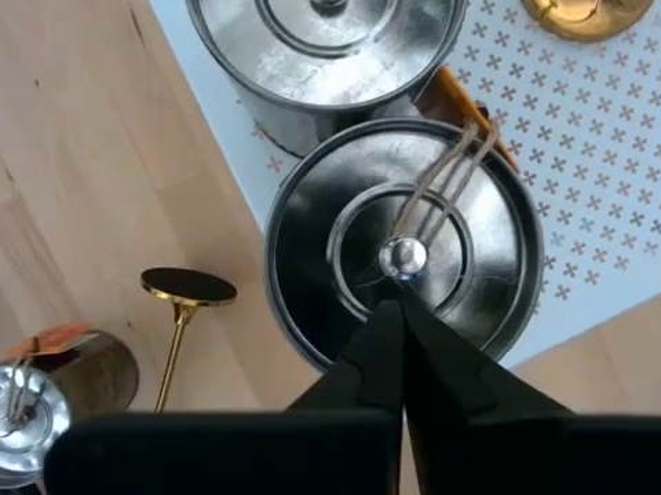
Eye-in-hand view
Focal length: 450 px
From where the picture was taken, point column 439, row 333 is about eight centimetres away.
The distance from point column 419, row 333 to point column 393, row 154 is seven centimetres.
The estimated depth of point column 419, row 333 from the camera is eight centimetres.
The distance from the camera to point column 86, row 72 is thirty-six centimetres.
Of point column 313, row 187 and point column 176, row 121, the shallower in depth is point column 313, row 187.
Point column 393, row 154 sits fourteen centimetres from the camera.
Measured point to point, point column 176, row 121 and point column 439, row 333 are thirty-three centimetres apart.
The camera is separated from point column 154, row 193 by thirty-six centimetres.
